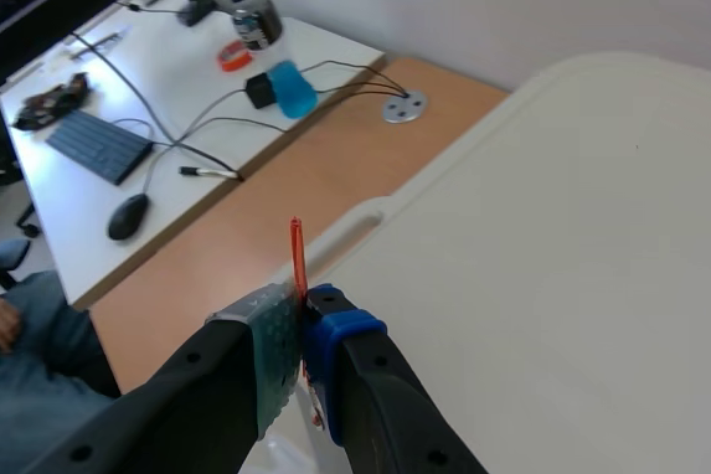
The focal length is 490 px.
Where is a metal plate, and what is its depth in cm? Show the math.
Location: (400, 109)
Edges: (384, 116), (425, 99)
Size in pixels = √((425 - 384)² + (116 - 99)²) = 44 px
True size ≈ 7.1 cm
Distance from the camera = focal length · true size / size in pixels = 490 · 7.1 / 44 = 79.1 cm
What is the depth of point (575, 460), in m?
0.243
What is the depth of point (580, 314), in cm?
28.2
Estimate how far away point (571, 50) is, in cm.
59.5
